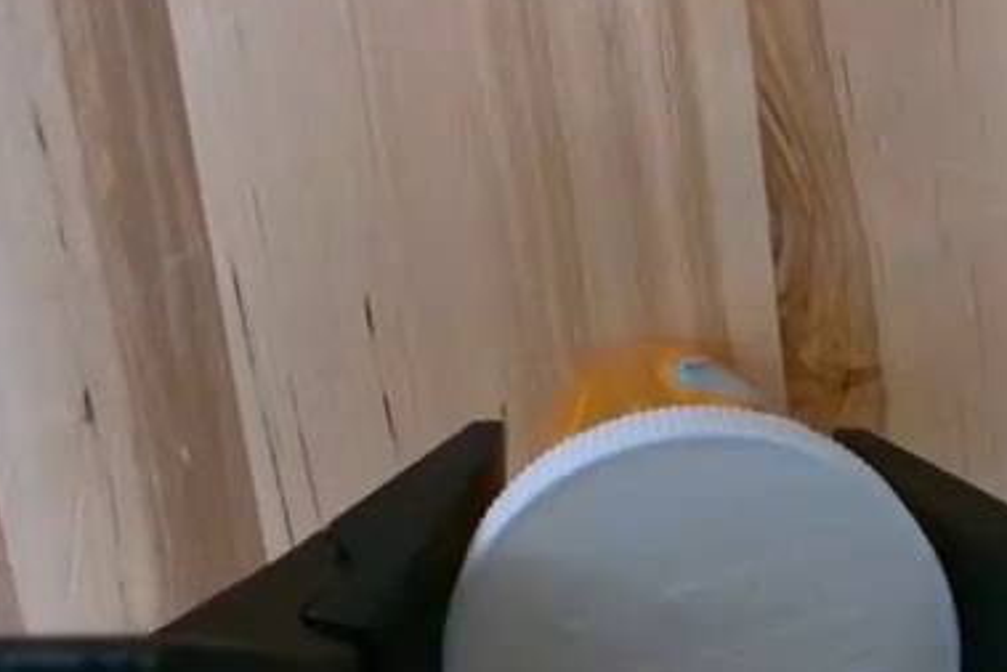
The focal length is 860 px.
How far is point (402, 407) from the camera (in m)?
0.137
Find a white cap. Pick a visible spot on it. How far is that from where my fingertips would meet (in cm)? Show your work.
Where the fingertips would meet: at (680, 474), depth ≈ 11.0 cm
White cap: at (705, 644), depth ≈ 7.3 cm
Forward = object depth - fingertip depth = 7.3 - 11.0 = -3.7 cm
Right of the fingertips ≈ -0.1 cm
Down from the fingertips ≈ 0.8 cm
Distance = √(forward² + right² + down²) = √((-3.7)² + (-0.1)² + 0.8²) = 3.8 cm
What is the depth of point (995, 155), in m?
0.130
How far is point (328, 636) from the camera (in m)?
0.058
